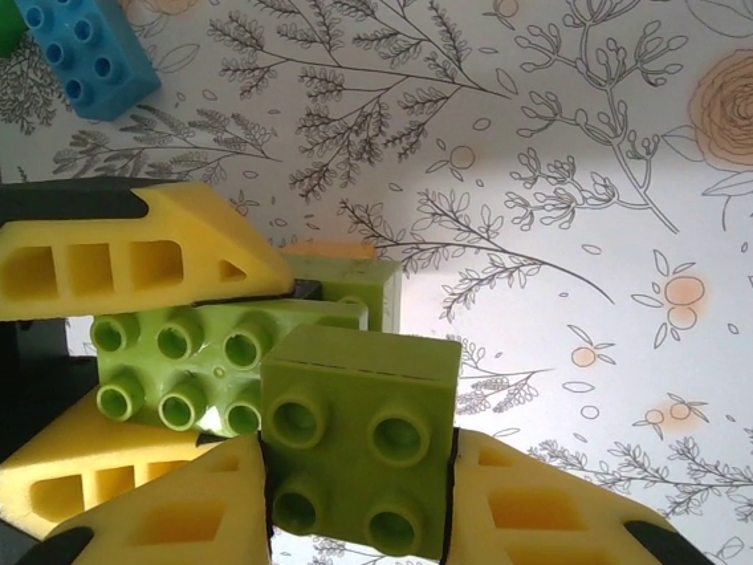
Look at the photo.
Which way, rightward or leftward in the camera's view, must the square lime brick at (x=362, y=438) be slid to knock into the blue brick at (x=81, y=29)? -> leftward
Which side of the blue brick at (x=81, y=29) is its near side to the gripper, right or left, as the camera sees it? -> right
